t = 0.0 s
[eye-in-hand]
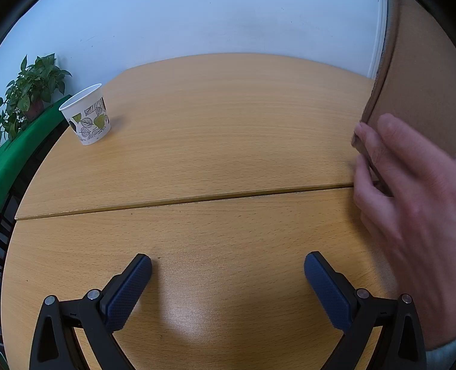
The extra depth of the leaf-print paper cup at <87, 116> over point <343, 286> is 11.2 cm.
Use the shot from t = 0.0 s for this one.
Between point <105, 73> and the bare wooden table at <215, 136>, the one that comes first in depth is the bare wooden table at <215, 136>.
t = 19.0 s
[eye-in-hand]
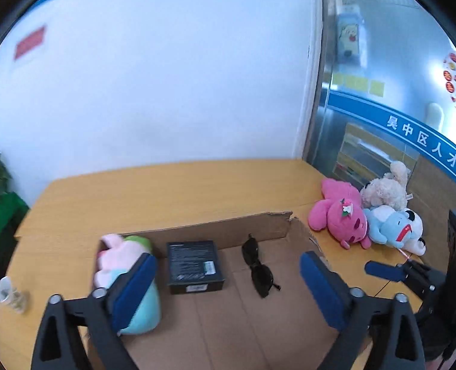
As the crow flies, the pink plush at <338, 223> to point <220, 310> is 37.2 cm.
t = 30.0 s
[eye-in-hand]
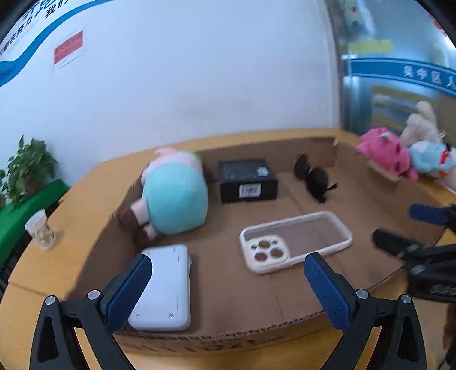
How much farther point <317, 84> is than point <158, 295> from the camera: 65.2 cm.
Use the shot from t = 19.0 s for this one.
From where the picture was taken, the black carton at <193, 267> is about 30.7 cm away.
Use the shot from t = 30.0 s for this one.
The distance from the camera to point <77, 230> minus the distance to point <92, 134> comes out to -44.8 cm.
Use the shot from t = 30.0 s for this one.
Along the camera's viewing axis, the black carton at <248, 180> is 30.2 cm out.
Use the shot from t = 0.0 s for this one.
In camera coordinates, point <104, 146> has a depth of 19.6 cm.
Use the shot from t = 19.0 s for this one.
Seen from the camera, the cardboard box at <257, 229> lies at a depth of 41.7 cm.
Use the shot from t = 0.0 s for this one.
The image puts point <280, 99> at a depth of 26.9 cm.
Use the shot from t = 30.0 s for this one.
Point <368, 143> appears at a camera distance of 43.6 cm.
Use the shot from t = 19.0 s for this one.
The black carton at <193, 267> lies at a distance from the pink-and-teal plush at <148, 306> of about 12.1 cm.
